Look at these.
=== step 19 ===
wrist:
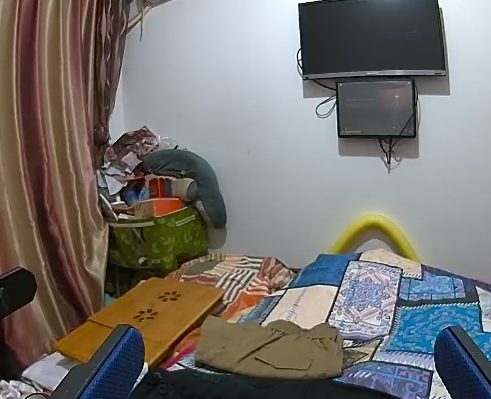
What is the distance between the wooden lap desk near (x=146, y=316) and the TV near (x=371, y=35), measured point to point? Around 157 centimeters.
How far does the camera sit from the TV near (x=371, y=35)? Around 151 centimeters.
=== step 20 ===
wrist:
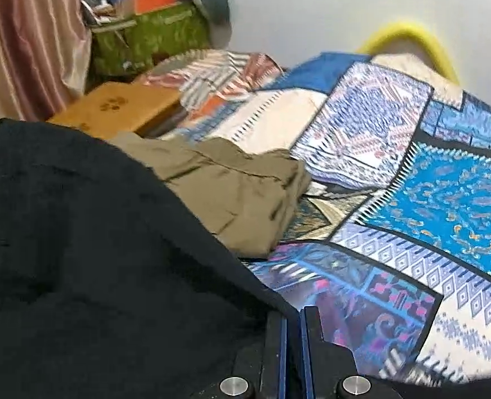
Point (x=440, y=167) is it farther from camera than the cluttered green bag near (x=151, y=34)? No.
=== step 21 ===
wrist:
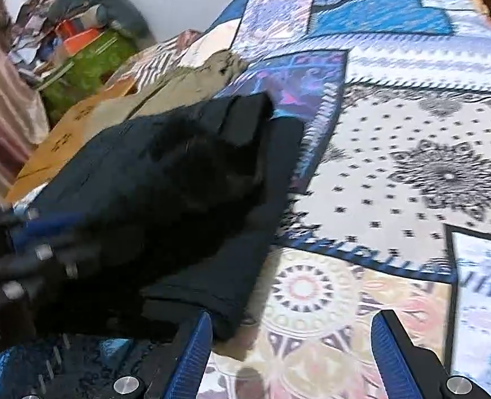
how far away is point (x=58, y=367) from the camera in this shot Around 16 centimeters.
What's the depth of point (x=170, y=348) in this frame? Around 9 centimeters.
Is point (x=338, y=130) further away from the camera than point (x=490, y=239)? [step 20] Yes.
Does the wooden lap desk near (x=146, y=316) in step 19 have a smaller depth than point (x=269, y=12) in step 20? Yes.
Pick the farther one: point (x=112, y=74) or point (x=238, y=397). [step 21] Point (x=112, y=74).
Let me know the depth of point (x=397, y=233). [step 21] Around 20 centimeters.
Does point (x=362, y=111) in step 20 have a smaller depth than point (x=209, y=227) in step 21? No.
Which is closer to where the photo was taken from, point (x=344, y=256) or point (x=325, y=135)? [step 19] Point (x=344, y=256).
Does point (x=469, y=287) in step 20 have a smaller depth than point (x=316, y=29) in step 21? Yes.
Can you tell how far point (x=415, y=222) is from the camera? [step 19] Around 164 centimeters.
